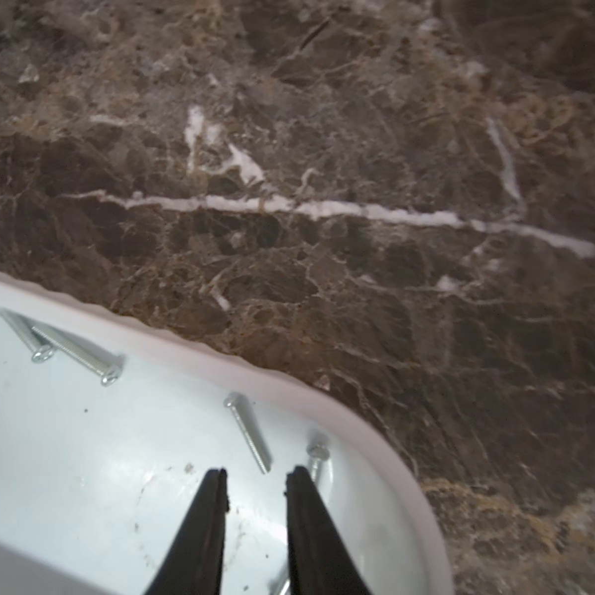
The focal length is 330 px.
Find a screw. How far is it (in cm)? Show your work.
Pixel: (107, 370)
Edge pixels: (42, 323), (116, 379)
Size in pixels = √((116 - 42)² + (379 - 323)²) = 93 px
Actual size ≈ 4.2 cm
Distance from the camera = focal length × actual size / size in pixels = 330 × 4.2 / 93 = 14.9 cm
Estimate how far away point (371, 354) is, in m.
0.14
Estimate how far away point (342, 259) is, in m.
0.14
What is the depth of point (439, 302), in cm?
13.7
